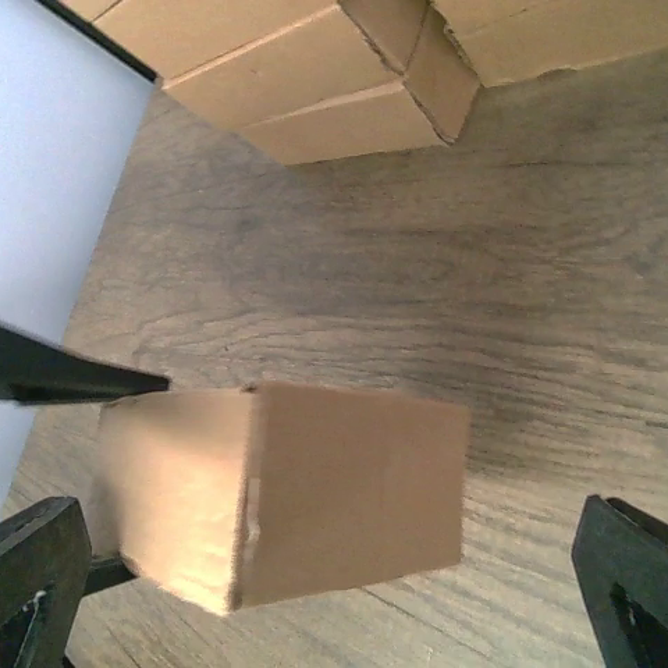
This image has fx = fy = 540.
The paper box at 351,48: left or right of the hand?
right
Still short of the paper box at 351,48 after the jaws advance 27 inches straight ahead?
nope
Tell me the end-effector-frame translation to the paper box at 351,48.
right by 0.4 inches, up by 3.5 inches, forward by 11.0 inches
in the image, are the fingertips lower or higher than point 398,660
higher
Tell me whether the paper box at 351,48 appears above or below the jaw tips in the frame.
above
